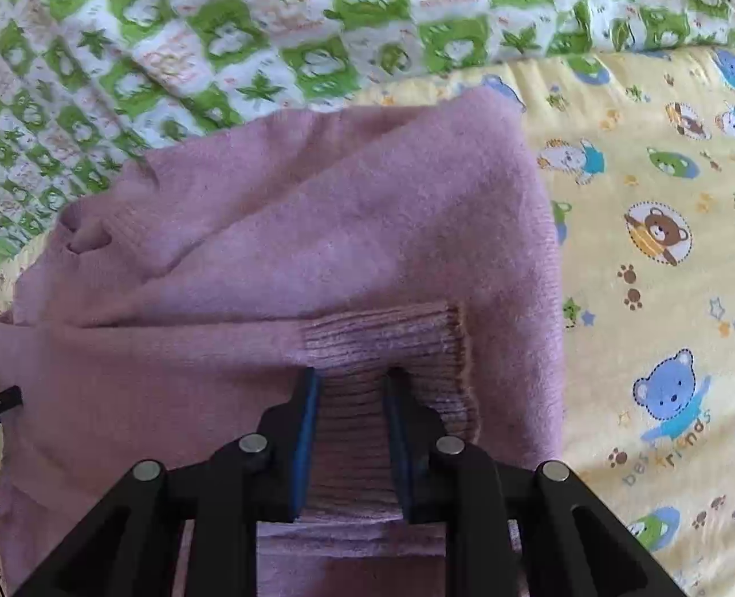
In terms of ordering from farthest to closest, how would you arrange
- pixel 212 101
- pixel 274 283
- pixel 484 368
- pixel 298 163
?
pixel 212 101 > pixel 298 163 > pixel 274 283 > pixel 484 368

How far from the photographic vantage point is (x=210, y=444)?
11.9 centimetres

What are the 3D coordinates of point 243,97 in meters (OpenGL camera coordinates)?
(-0.078, 0.128, -0.187)

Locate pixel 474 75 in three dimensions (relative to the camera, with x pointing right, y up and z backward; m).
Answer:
(0.062, 0.126, -0.165)

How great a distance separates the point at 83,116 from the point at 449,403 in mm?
301

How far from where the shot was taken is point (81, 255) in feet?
0.62

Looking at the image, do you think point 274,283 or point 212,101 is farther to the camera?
point 212,101

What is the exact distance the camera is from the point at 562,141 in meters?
0.14

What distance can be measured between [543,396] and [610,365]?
35 mm

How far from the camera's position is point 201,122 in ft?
0.66

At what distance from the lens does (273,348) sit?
120 millimetres

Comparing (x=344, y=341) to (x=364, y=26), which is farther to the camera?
(x=364, y=26)

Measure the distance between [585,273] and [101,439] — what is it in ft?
0.76

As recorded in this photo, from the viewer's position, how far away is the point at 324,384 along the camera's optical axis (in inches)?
4.55

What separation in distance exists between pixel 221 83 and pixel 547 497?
24.6 cm

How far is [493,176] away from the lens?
113 mm

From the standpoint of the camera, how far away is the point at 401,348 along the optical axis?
109mm

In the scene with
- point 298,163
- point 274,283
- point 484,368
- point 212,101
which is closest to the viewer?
point 484,368

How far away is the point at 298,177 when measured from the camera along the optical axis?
0.520ft

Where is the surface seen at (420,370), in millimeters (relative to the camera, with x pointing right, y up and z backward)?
(17, -23, -108)

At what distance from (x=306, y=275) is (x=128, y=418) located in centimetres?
11.1

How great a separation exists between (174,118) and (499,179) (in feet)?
0.70
